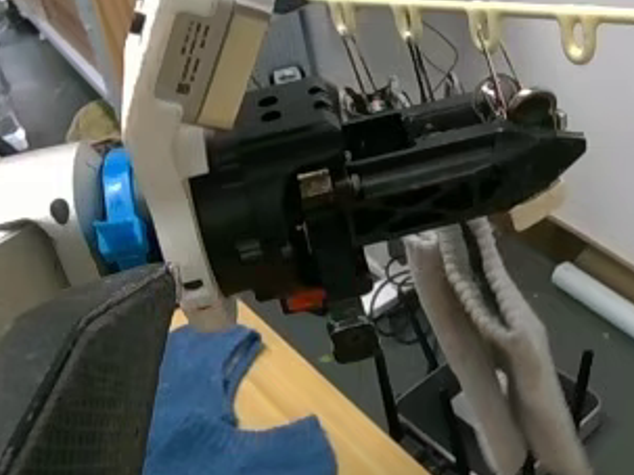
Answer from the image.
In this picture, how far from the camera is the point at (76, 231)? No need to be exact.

Depth: 0.23 meters.

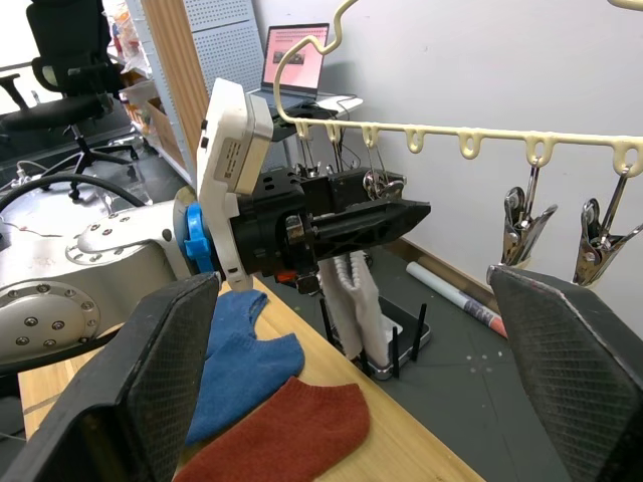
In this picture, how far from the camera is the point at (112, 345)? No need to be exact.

Depth: 0.07 meters.

